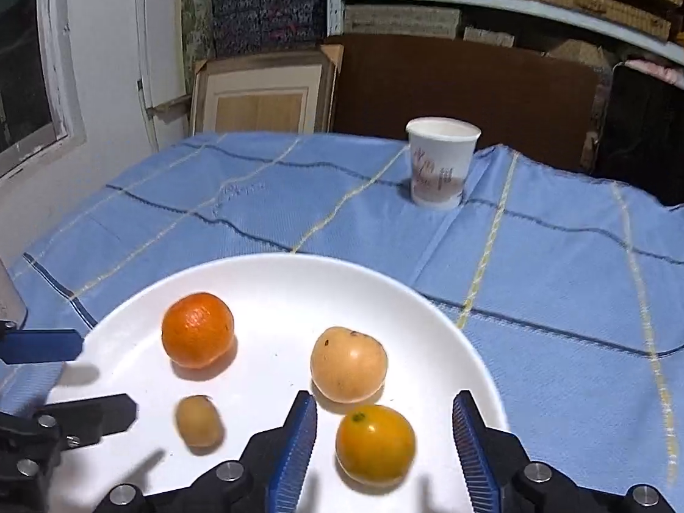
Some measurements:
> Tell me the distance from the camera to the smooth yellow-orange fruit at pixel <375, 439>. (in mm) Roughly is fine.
Approx. 151 millimeters.
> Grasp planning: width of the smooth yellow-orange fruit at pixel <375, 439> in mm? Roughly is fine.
Approx. 35 millimeters.
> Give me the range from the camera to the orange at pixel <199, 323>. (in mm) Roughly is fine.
Approx. 191 millimeters.
